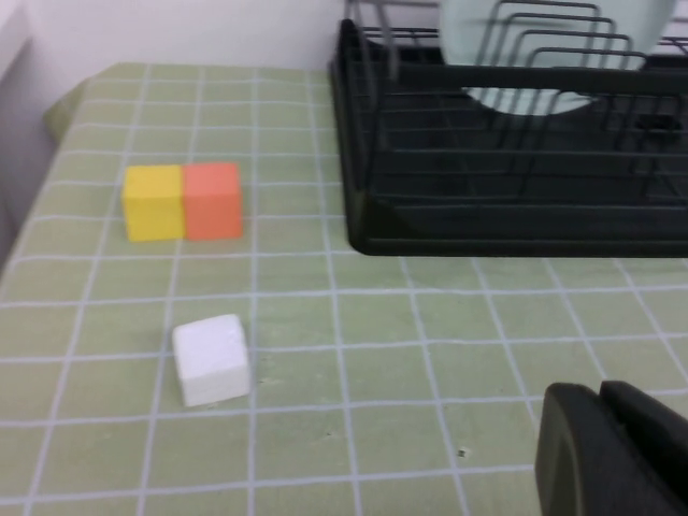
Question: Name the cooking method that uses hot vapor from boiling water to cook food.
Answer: Steaming

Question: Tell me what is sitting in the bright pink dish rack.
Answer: The dish rack is black, not pink, and it has pale dishware in it.

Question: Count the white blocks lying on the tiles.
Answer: There is one white block.

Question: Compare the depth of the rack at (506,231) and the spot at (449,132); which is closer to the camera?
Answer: The rack at (506,231).

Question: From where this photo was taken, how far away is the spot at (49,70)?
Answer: 66.4 cm.

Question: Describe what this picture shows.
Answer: A green tiled countertop holds a few small colored blocks and a black dish rack with pale dishware in it, with part of a dark gripper at the lower right.

